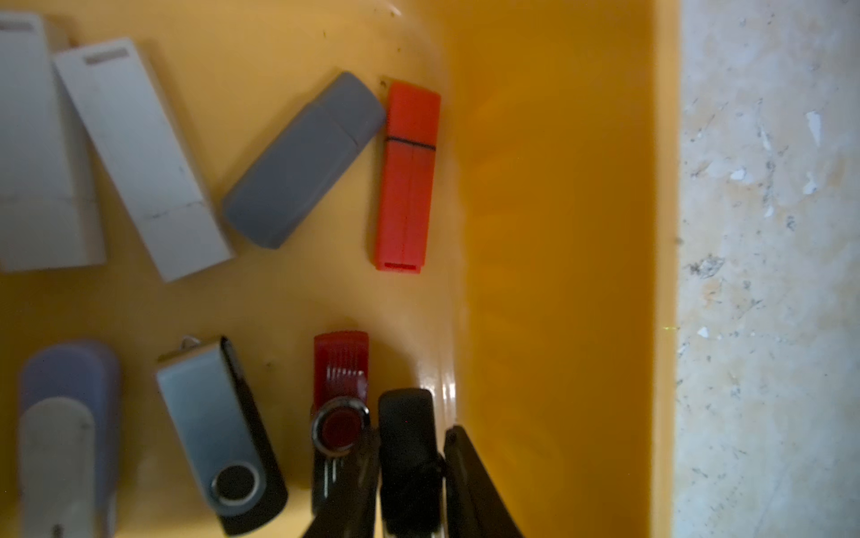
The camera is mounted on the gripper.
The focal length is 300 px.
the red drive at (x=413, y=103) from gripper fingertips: 9.9cm.
